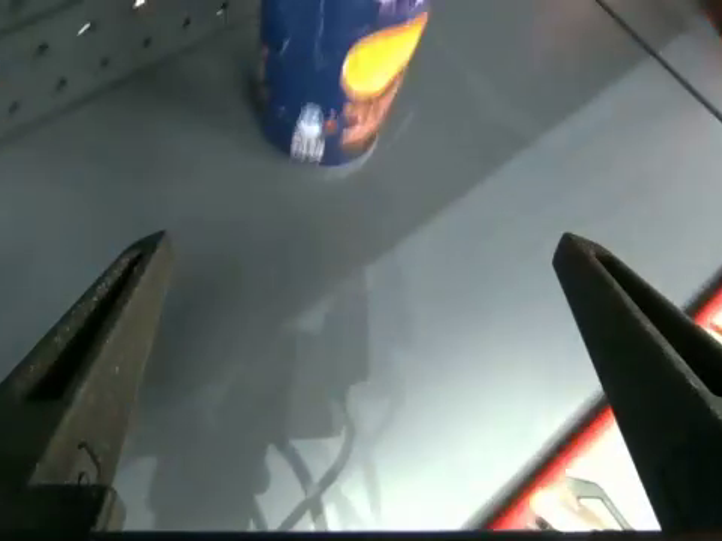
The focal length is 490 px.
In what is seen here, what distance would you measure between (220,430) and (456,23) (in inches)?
10.50

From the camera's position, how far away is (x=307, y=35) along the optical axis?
0.539 feet

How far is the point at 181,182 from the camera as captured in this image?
9.38 inches

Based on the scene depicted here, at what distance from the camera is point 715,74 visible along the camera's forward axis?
33.4 cm

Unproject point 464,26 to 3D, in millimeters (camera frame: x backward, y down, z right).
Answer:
(-304, -149, 62)

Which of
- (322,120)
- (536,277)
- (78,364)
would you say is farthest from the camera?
(536,277)

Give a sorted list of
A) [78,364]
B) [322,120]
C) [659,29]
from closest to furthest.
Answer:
[78,364] < [322,120] < [659,29]

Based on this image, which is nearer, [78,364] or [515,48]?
[78,364]

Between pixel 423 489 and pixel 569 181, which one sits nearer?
pixel 423 489

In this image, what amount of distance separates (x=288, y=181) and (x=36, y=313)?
132 mm

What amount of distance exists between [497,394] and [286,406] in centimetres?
10.1

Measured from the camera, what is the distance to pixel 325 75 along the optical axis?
18.0cm

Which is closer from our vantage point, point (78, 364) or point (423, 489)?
point (78, 364)

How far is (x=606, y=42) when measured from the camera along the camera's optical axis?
1.065 feet

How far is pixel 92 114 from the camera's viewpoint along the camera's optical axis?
23.9cm

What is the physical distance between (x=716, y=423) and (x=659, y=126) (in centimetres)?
28.9

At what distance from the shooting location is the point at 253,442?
211 mm

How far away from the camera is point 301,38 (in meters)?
0.166

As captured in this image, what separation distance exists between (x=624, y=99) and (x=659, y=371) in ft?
0.910

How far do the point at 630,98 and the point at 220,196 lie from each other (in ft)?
0.838

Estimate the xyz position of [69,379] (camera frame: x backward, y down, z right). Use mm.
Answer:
(-82, 19, -50)

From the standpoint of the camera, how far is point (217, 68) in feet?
0.849

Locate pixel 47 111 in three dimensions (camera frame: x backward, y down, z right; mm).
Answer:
(-226, -77, -151)
